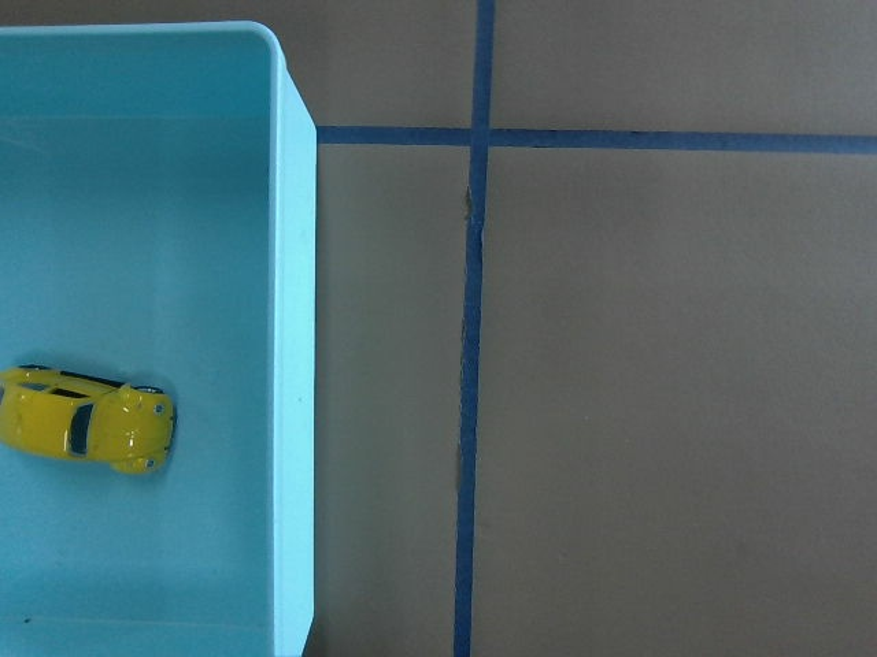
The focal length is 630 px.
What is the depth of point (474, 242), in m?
0.374
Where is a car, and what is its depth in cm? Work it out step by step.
Pixel: (59, 414)
Edges: (75, 461), (92, 376)
Size in the image = sqrt((92 - 75)^2 + (461 - 376)^2) = 87 px
True size: about 5.0 cm
Distance = focal length * true size / size in the image = 630 * 5.0 / 87 = 36.2 cm
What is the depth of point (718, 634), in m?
0.379
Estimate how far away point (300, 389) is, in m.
0.336
